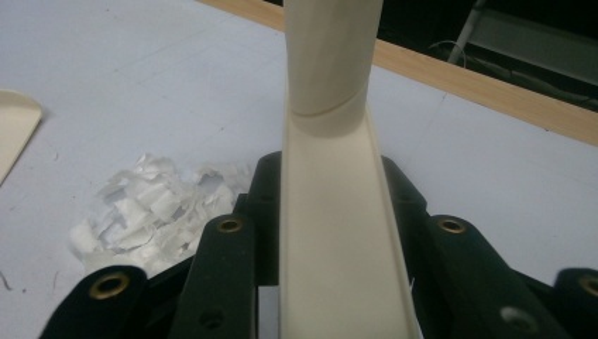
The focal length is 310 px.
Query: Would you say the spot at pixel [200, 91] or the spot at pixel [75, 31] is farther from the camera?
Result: The spot at pixel [75, 31], by depth.
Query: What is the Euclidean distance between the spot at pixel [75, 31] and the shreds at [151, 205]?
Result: Just about 25.2 centimeters.
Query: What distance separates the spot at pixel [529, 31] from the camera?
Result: Around 119.8 centimeters.
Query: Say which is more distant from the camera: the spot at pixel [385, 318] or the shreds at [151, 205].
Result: The shreds at [151, 205], it's more distant.
